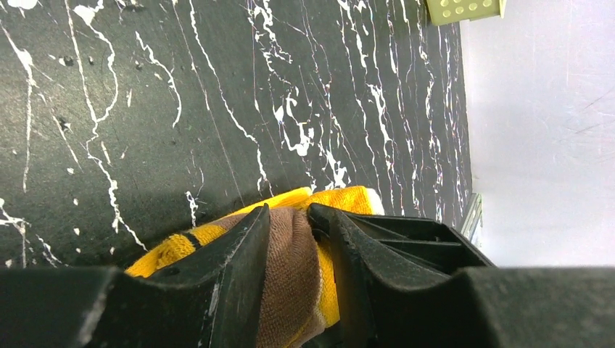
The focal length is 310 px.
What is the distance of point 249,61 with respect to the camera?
175 millimetres

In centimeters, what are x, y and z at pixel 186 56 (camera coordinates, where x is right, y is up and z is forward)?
(-5.3, 5.6, 14.4)

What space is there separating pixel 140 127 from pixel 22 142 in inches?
1.51

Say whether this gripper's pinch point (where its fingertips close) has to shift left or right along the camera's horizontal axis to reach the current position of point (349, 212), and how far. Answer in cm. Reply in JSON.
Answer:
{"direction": "right", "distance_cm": 2.8}

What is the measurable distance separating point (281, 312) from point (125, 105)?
108 millimetres

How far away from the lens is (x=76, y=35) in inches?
4.35

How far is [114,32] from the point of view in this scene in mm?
120

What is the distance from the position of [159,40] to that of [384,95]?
23.6 centimetres

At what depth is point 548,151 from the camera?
2.022 ft

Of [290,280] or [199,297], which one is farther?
[290,280]

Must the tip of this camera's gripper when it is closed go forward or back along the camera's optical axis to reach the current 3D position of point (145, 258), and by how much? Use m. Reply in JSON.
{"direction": "back", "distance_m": 0.029}

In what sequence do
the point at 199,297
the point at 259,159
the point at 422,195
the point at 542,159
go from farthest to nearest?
the point at 542,159, the point at 422,195, the point at 259,159, the point at 199,297

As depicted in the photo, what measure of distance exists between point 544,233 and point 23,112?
2.890 ft

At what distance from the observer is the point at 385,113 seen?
12.55 inches

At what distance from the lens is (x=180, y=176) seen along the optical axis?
0.143 meters

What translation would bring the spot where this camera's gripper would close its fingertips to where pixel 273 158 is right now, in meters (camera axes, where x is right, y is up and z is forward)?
(-0.016, 0.030, 0.042)

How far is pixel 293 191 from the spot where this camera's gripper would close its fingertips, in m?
0.049

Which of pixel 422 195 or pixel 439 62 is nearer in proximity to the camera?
pixel 422 195

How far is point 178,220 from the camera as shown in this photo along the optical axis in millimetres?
143

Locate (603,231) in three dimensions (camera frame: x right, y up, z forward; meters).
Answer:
(0.613, -0.111, 0.629)

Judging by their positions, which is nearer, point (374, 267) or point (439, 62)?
point (374, 267)

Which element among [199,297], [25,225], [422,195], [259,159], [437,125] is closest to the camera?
[199,297]

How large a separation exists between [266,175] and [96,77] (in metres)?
0.097

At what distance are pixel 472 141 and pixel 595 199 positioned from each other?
251 millimetres

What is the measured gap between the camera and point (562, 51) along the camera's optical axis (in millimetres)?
540

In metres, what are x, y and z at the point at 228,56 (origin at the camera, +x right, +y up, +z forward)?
(-0.038, 0.063, 0.163)

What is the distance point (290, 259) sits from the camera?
0.485 feet
